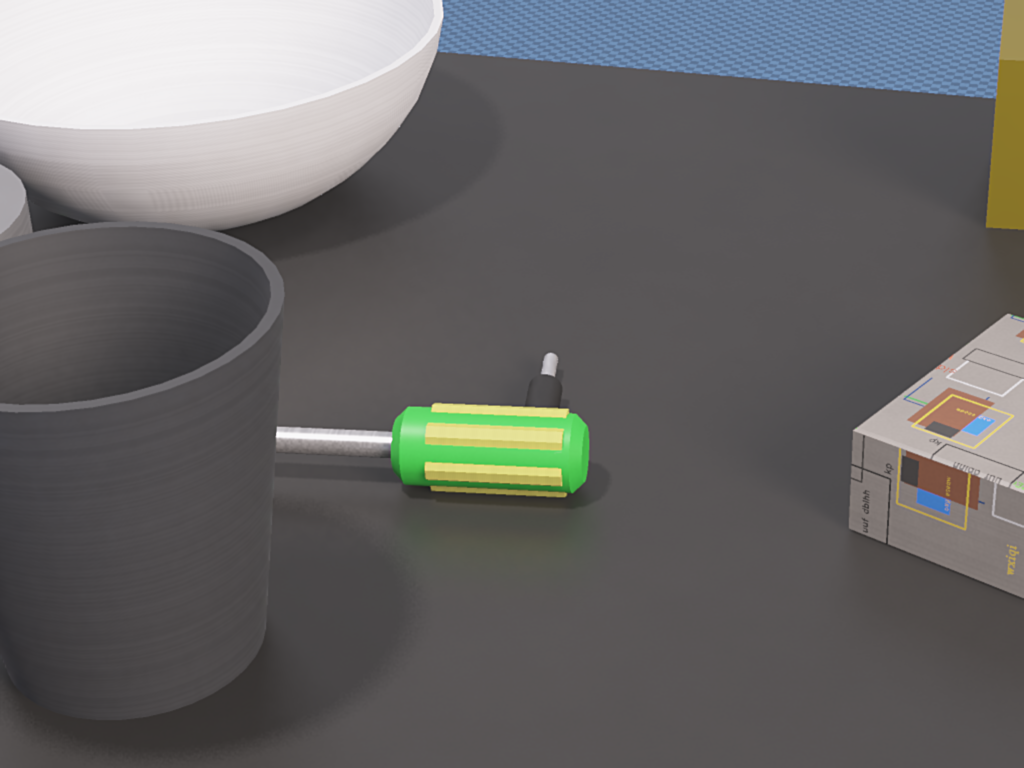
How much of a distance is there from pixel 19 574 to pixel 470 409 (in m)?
0.141

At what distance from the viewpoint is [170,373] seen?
0.508 meters

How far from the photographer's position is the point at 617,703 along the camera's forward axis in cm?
47.5

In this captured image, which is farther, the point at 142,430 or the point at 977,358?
the point at 977,358

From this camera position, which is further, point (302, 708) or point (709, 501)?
point (709, 501)

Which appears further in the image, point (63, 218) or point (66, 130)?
point (63, 218)

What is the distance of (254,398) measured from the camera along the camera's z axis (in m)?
0.451

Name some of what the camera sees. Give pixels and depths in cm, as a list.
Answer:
- bowl (198,81): 78.4 cm

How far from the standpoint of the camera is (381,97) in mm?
666

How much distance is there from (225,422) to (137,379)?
74 mm

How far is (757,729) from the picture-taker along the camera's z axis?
0.465 meters

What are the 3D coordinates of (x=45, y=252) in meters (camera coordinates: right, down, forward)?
(-0.112, -0.032, 0.495)

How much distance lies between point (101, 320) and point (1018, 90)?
0.312 m

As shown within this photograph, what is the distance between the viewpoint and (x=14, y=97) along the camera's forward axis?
74.9 cm

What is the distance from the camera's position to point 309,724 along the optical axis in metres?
0.473

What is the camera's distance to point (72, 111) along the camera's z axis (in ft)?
2.504

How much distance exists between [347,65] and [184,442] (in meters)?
0.355

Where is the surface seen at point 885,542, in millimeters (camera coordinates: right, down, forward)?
(95, 40, 525)
